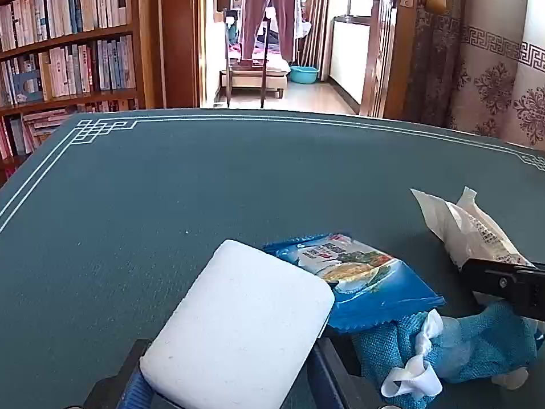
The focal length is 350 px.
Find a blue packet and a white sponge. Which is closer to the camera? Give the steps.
Blue packet: pixel (374, 285), depth ≈ 14.4 cm
White sponge: pixel (228, 354), depth ≈ 10.1 cm
Depths: 10.1 < 14.4
Closer: white sponge
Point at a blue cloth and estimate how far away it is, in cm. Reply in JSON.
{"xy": [494, 341], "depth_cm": 13.4}
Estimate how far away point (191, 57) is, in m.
1.236
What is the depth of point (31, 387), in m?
0.153
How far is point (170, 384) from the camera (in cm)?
9.4
